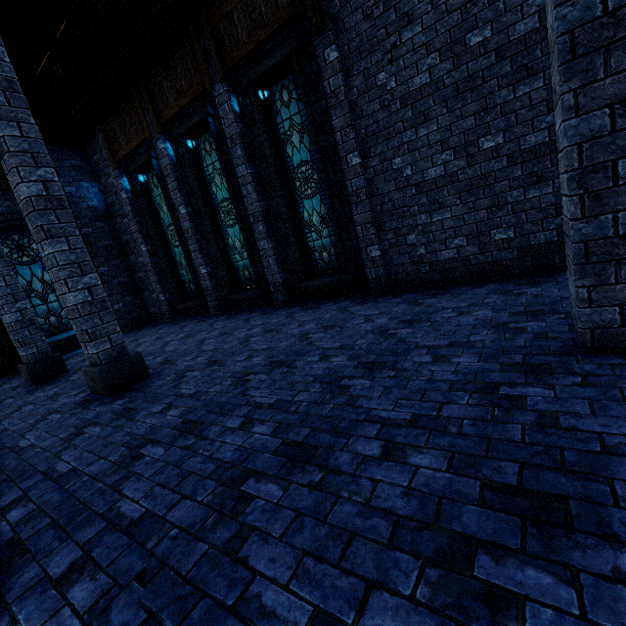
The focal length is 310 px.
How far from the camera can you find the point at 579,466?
171 cm

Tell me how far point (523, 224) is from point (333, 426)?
503 cm

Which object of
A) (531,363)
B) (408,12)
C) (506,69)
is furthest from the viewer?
(408,12)

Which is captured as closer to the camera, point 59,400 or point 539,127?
point 539,127

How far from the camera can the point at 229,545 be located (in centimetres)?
180

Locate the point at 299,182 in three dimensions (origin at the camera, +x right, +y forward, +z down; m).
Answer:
(-0.33, 7.91, -3.30)

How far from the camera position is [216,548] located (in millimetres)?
1804

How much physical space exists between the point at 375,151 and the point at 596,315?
16.5 ft

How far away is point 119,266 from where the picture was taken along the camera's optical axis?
41.2 ft

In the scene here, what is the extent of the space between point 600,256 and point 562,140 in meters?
0.97

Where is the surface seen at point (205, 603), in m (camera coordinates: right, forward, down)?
(-0.52, 1.52, 1.41)

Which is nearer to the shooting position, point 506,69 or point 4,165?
point 4,165

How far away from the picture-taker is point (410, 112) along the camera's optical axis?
574cm

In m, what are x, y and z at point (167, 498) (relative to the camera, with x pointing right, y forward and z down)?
(-1.08, 2.33, 1.38)

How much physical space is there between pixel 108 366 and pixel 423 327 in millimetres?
4907

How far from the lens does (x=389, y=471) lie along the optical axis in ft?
6.62

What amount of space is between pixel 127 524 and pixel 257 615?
129 cm

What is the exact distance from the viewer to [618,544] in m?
1.32

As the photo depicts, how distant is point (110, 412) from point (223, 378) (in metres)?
1.61

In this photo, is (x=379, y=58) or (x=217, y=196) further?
(x=217, y=196)

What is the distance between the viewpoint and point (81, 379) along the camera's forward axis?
6750mm

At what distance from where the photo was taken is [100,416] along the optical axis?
4320 millimetres

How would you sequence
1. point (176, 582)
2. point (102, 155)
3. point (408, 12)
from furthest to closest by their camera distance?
point (102, 155)
point (408, 12)
point (176, 582)
